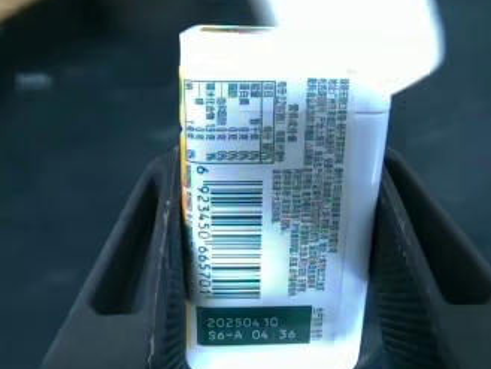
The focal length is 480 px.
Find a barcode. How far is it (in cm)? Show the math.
Pixel: (233, 241)
Endpoints: (208, 239), (261, 239)
Size in the image = 261 - 208 = 53 px
Real size ~ 1.1 cm
Depth = focal length * real size / size in the image = 480 * 1.1 / 53 = 10.0 cm
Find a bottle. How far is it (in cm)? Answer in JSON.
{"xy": [290, 84], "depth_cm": 9.0}
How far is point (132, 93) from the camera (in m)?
0.197
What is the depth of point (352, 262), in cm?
10.3
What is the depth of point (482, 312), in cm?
7.5
